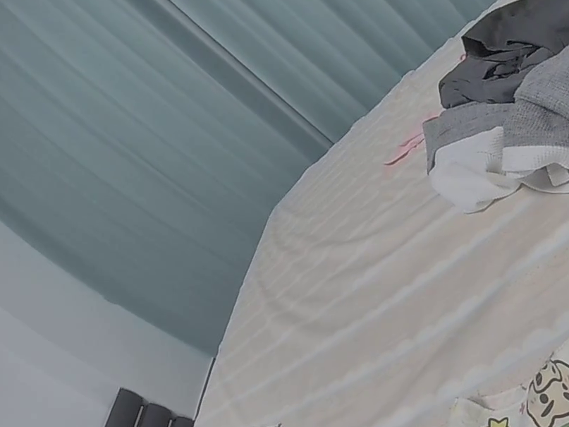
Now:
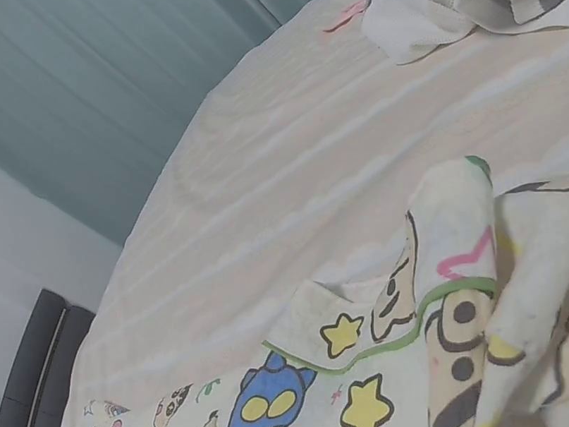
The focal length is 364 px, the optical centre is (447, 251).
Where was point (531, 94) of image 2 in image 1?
out of view
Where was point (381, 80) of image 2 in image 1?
[455, 227]
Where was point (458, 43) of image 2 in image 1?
[511, 197]
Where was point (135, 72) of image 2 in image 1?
[201, 191]
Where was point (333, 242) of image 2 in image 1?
[451, 364]
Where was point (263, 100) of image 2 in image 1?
[343, 230]
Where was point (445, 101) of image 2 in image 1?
[513, 254]
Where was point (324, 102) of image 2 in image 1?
[409, 242]
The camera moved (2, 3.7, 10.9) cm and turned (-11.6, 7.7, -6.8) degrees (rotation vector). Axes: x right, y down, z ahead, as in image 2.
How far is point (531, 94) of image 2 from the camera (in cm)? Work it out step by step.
Match in image 1: out of view, so can't triangulate
Estimated depth ≈ 18.8 cm
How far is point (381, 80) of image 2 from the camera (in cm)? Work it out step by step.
Match in image 1: (455, 227)
Lens distortion: too large to triangulate
Estimated depth ≈ 31.1 cm
